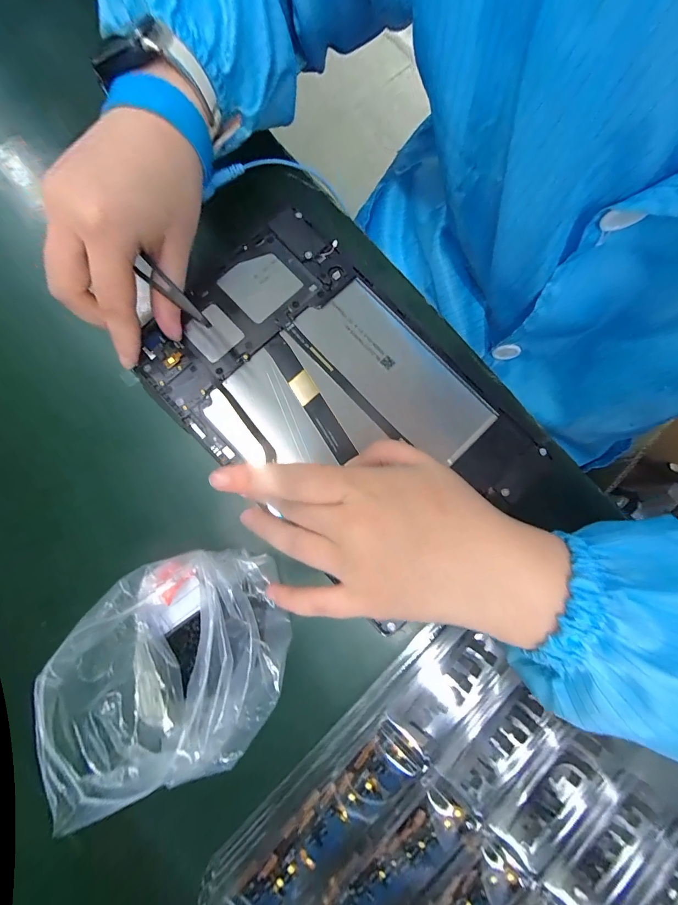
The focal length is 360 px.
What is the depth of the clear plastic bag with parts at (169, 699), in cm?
20.0
